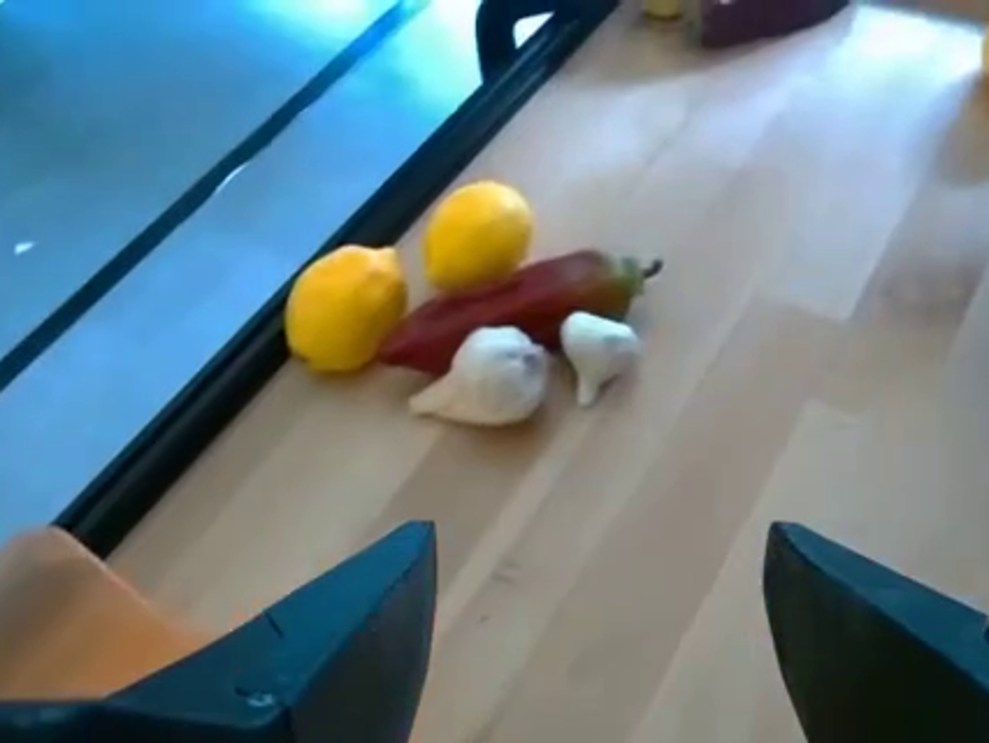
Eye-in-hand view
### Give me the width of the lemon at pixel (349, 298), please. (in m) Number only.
0.056

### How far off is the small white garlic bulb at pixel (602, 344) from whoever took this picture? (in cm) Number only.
34.3

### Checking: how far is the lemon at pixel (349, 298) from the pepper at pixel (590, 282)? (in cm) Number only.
11.5

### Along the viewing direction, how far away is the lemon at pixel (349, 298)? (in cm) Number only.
35.7

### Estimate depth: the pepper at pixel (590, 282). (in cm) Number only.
35.7

